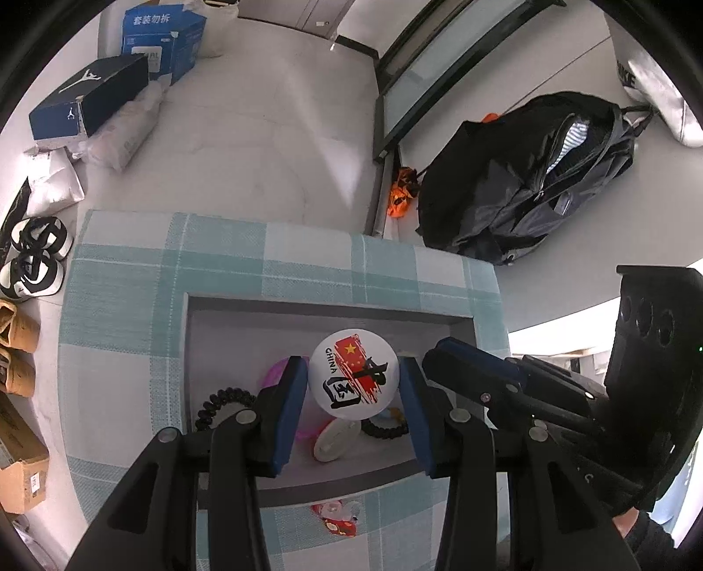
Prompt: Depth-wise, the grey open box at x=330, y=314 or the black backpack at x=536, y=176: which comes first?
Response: the grey open box

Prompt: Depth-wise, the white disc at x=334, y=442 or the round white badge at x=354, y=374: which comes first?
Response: the round white badge

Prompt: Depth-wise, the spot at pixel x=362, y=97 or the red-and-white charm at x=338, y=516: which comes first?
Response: the red-and-white charm at x=338, y=516

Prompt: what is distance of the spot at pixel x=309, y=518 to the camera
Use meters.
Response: 0.143 meters

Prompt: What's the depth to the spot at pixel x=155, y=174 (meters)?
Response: 0.540 meters

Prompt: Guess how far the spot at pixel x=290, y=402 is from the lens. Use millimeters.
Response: 87 millimeters

